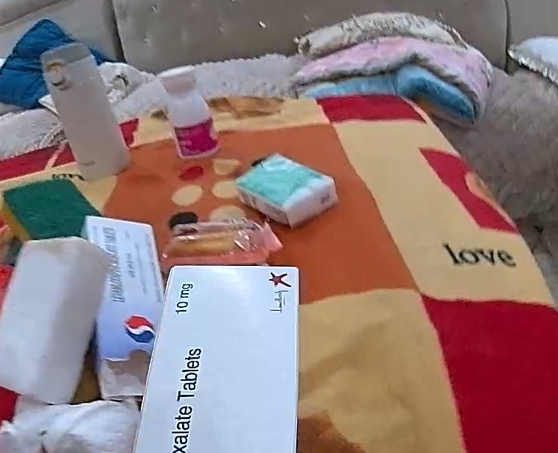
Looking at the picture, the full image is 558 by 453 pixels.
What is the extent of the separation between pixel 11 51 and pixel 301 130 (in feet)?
6.062

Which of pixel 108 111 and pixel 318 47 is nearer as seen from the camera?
pixel 108 111

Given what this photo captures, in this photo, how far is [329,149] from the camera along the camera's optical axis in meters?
0.497

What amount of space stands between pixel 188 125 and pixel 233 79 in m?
0.852

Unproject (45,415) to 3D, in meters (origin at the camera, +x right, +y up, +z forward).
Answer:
(-0.114, -0.089, 0.186)

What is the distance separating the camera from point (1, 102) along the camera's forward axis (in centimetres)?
164.5

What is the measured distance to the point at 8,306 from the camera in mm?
216

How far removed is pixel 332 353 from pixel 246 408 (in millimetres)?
145

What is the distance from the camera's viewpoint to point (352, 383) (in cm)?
22.5

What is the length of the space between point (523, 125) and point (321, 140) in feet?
2.713

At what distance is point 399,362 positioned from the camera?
0.233 m

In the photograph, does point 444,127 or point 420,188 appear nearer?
point 420,188

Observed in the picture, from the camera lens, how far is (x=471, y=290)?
284 mm

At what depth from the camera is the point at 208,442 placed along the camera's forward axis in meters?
0.099

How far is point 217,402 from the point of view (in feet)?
0.354

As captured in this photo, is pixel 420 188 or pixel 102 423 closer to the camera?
pixel 102 423

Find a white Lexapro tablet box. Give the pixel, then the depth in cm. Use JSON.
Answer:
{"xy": [220, 447], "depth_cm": 9.8}

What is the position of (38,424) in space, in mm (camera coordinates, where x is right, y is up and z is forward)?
(-116, -93, 183)
